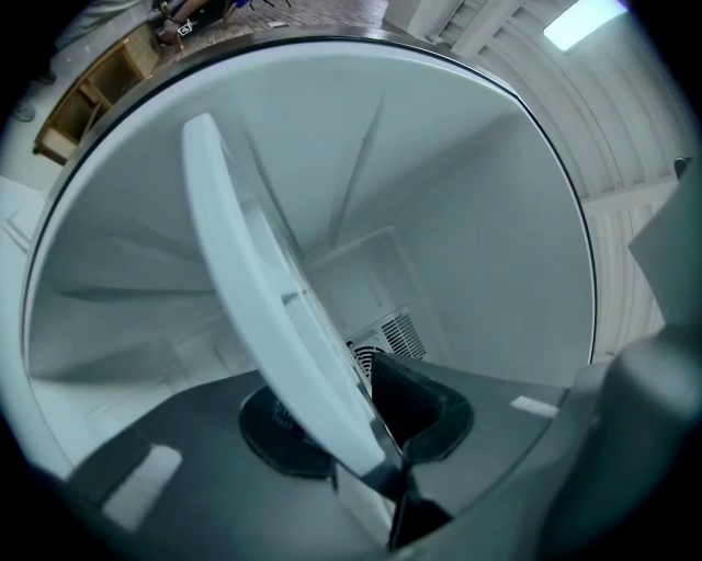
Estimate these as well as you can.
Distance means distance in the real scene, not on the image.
Measure the spot at (x=403, y=350) to the spot at (x=340, y=318), straight line. Answer: 11 centimetres
which is nearer, the spot at (x=441, y=277) or the spot at (x=405, y=319) Answer: the spot at (x=441, y=277)
Depth to the spot at (x=340, y=318), please. Answer: 22 centimetres
Give the depth of the spot at (x=321, y=276) relative to the camera. Answer: 21 centimetres
Estimate depth: the spot at (x=383, y=331). Answer: 23 centimetres
Looking at this photo, what's the depth of the spot at (x=380, y=268)? Answer: 23 centimetres
